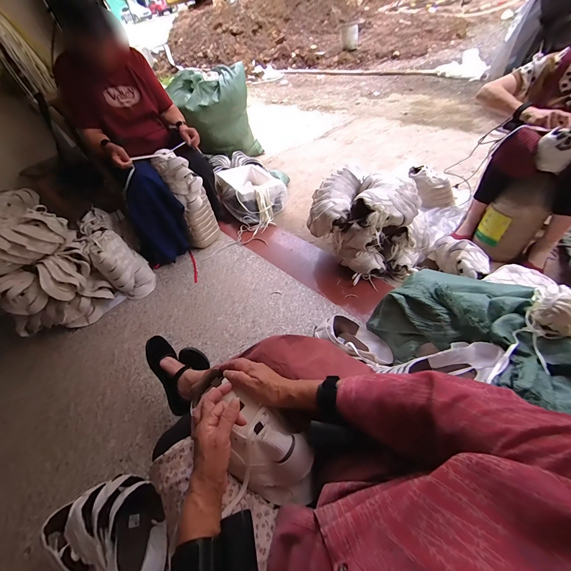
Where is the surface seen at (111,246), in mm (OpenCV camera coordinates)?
(-747, -169, 1177)

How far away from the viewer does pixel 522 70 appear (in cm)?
113.3

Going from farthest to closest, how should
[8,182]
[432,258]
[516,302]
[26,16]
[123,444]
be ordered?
[8,182], [26,16], [432,258], [123,444], [516,302]

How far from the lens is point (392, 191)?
98.1 cm

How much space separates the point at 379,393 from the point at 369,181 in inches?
36.57

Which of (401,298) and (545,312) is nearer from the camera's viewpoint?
(545,312)

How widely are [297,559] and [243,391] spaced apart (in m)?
0.216

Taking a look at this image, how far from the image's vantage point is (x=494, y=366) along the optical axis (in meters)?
0.634

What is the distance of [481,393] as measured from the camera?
0.302 metres

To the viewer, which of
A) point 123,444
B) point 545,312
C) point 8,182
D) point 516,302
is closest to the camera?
point 545,312

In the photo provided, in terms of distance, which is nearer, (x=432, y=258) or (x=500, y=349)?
(x=500, y=349)

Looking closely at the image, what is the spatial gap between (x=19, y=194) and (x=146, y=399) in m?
1.221

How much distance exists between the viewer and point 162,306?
1.212 meters

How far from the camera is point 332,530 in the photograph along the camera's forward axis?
27.8 cm

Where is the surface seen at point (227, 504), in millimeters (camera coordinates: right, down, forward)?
(-84, 318, 398)

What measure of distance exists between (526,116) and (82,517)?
6.020 feet

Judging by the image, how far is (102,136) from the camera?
1196 millimetres

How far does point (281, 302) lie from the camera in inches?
44.60

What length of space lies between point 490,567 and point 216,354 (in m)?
0.931

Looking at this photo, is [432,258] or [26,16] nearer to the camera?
[432,258]

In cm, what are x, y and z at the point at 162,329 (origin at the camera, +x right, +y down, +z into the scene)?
(-51.0, 18.3, 113.7)

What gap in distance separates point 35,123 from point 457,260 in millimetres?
2253

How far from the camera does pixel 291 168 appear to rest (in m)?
2.194
